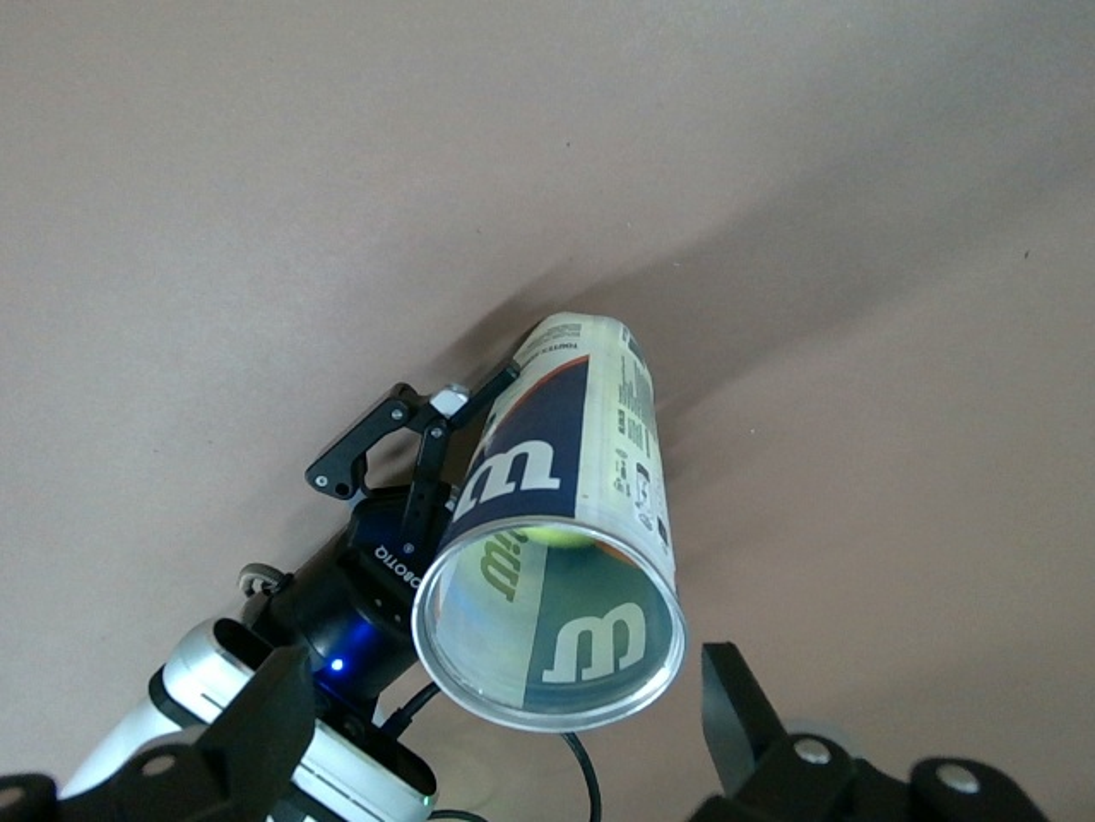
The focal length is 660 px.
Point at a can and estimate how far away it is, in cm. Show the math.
Position in the image: (550, 620)
Edges: (515, 382), (563, 730)
Size in the image = √((563 - 515)² + (730 - 382)²) = 351 px
Actual size ≈ 13.7 cm
Depth = focal length · actual size / size in the image = 660 · 13.7 / 351 = 25.8 cm
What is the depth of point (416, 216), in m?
0.34
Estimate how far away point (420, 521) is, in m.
0.31
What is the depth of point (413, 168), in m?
0.33
